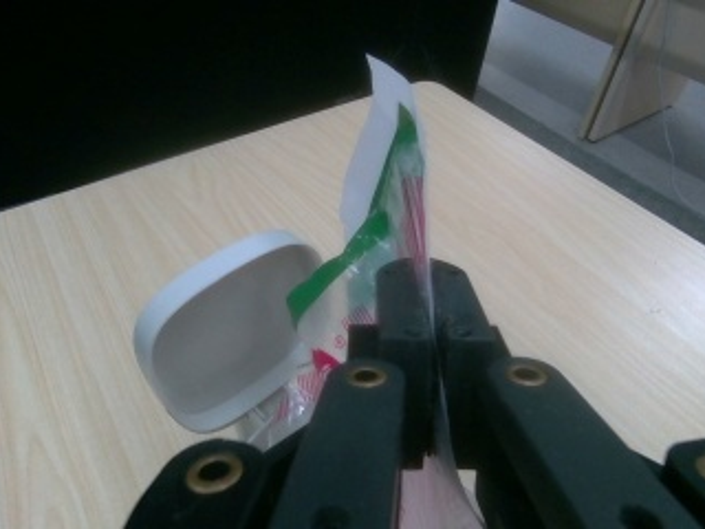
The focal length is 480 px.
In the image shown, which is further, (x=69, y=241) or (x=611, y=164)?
(x=611, y=164)

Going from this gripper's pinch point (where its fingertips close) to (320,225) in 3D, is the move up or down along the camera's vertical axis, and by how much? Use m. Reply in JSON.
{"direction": "up", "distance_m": 0.041}

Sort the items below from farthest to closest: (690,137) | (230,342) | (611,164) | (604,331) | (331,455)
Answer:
(690,137) > (611,164) > (604,331) > (230,342) > (331,455)

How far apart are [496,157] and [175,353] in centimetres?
44.0

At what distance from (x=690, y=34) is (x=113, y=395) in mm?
1721

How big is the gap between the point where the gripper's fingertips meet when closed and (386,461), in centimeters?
6.1

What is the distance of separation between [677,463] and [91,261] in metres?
0.427

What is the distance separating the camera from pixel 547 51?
88.51 inches

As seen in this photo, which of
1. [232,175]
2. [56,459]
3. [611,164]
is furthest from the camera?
[611,164]

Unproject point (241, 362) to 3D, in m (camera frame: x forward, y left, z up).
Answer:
(0.188, 0.043, -0.038)

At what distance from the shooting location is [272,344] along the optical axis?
0.197 meters

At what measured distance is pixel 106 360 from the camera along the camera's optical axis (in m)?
0.337

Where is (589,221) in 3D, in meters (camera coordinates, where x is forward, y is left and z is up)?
(0.446, -0.225, 0.041)

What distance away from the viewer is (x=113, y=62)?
0.712 metres

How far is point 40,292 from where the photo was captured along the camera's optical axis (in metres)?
0.376

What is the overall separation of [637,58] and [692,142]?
47.7 cm

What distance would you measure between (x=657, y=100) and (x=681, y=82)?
14.9 cm

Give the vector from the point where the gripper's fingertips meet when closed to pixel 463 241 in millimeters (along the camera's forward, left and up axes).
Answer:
(311, -86, 27)

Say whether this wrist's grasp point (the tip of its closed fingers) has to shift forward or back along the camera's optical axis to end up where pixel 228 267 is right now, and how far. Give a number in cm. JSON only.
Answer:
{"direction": "forward", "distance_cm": 4.3}

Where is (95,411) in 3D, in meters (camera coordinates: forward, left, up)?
(0.311, 0.164, -0.094)

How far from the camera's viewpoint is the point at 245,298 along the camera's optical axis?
168 mm

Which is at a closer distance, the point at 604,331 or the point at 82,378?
the point at 82,378

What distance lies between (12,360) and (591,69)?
2412mm

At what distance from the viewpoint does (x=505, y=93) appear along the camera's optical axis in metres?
1.979

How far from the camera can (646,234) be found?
0.435 m

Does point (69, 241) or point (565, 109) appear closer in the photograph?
point (69, 241)

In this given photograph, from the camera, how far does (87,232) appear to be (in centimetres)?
42.1
